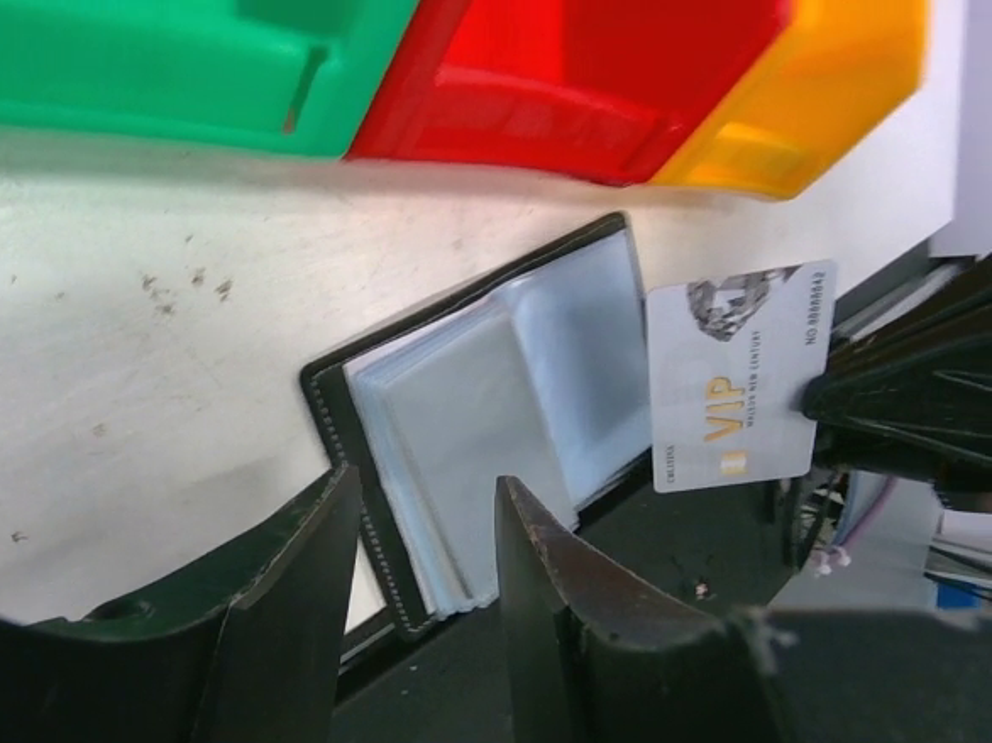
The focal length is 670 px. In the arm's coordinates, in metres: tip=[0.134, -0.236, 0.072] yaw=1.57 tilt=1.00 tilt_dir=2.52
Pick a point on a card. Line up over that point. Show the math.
Card: pixel (738, 344)
Spot straight below the gripper: (298, 450)
Error right in the picture ≈ 0.110 m
Error up in the picture ≈ 0.031 m
Picture right, in the arm's axes = (cos(yaw), sin(yaw)) = (cos(1.57), sin(1.57)) = (0.001, 1.000)
Picture up, in the arm's axes = (-sin(yaw), cos(yaw)) = (-1.000, 0.001)
Move = error right × picture right + error up × picture up = 0.110 × (0.001, 1.000) + 0.031 × (-1.000, 0.001) = (-0.031, 0.110) m
New position = tip + move = (0.134, -0.236) + (-0.031, 0.110) = (0.103, -0.126) m
Distance to move = √((-0.031)² + 0.110²) = 0.114 m
Already lined up (within 0.02 m)? 0.114 ≥ 0.02, so no
